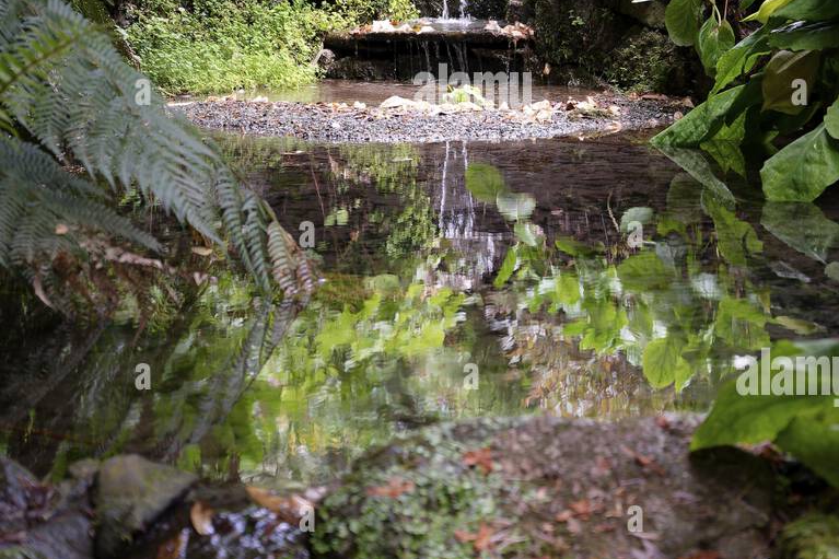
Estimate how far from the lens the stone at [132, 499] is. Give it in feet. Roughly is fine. ~8 ft
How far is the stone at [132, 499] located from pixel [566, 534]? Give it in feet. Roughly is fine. ~3 ft
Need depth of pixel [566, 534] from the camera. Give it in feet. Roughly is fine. ~8 ft
